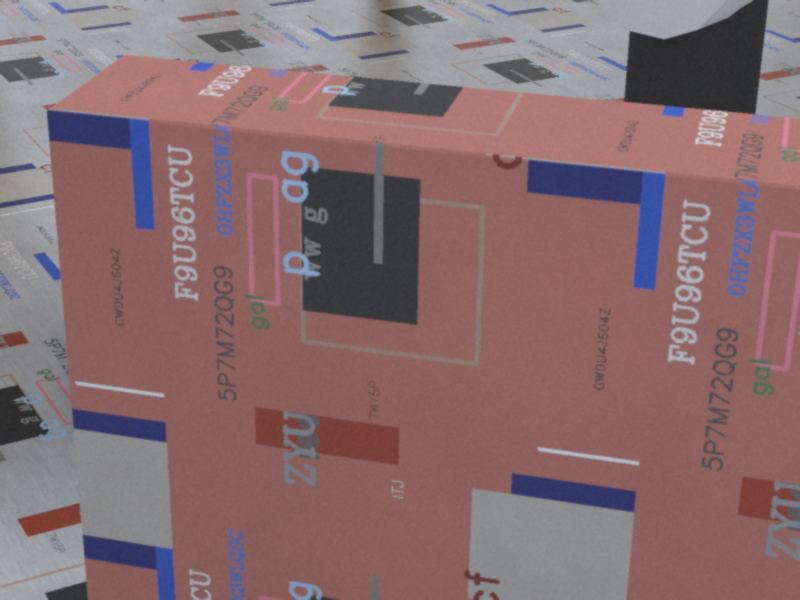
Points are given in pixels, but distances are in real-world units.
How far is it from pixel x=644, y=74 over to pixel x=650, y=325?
Around 17.9 in
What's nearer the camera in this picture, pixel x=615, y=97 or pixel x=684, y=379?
Pixel x=684, y=379
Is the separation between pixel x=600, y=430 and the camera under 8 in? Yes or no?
No
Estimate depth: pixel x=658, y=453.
Around 18.8 in
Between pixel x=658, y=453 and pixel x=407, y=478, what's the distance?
Around 3.1 in
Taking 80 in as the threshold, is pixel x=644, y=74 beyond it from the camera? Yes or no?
No
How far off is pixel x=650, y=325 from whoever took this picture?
Around 18.2 in
